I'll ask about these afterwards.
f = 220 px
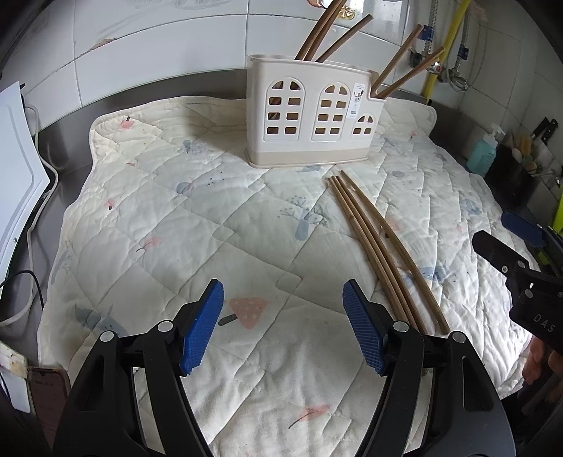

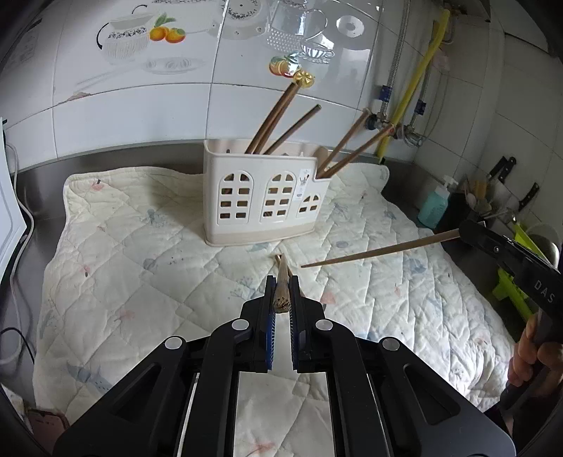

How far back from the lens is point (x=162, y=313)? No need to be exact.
204 mm
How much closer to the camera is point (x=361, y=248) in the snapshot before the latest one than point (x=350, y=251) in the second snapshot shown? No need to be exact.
162 mm
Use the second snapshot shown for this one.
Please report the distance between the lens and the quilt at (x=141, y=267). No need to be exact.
243 mm
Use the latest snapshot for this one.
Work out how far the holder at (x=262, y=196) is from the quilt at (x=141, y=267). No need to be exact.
193 mm
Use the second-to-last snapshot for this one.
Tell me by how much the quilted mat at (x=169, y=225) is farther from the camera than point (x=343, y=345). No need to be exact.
59 mm
